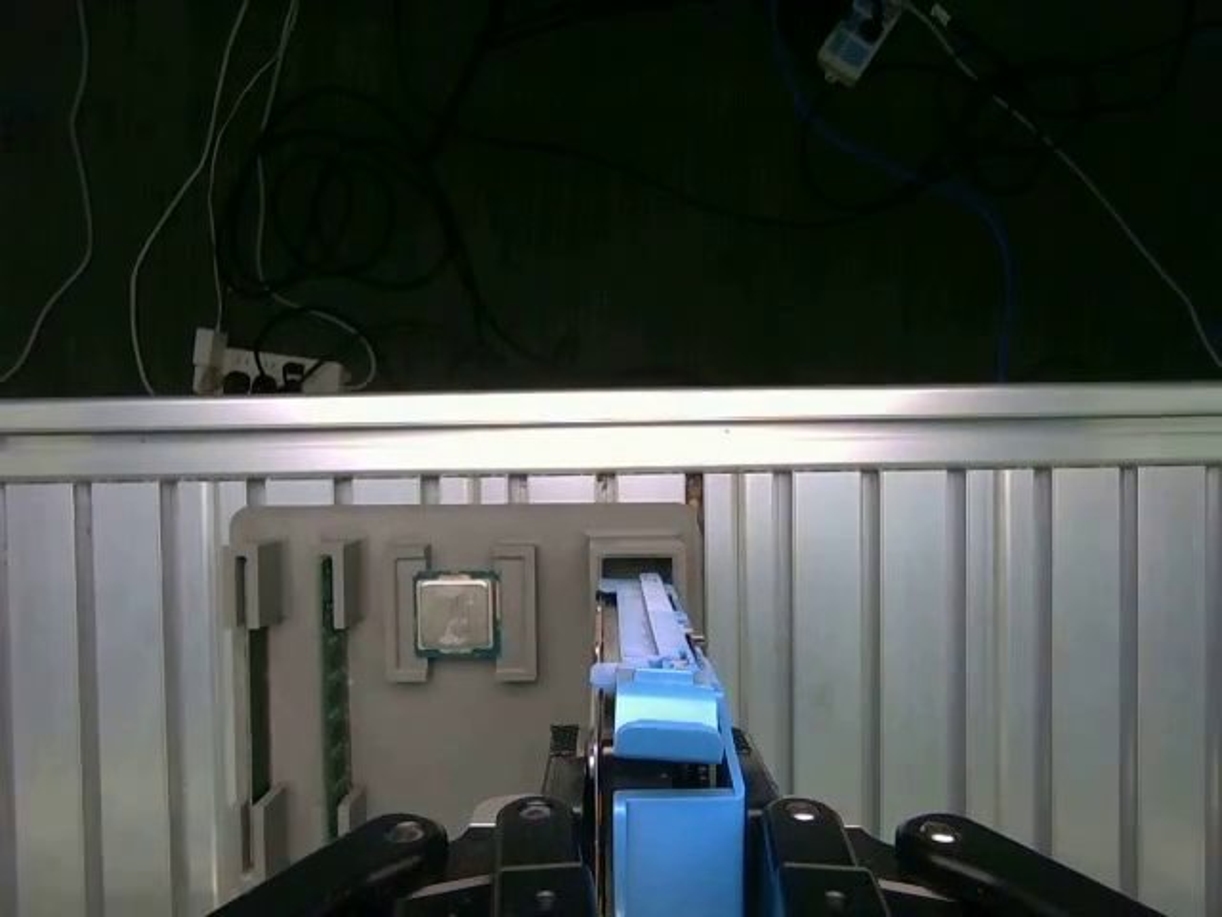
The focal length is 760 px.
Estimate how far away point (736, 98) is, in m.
1.171
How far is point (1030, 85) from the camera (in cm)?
117.4
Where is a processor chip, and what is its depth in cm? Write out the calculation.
Pixel: (455, 602)
Edge pixels: (456, 574), (456, 656)
Apparent span = 656 - 574 = 82 px
True span ≈ 3.5 cm
Depth = focal length · true span / apparent span = 760 · 3.5 / 82 = 32.4 cm
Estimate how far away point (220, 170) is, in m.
1.183
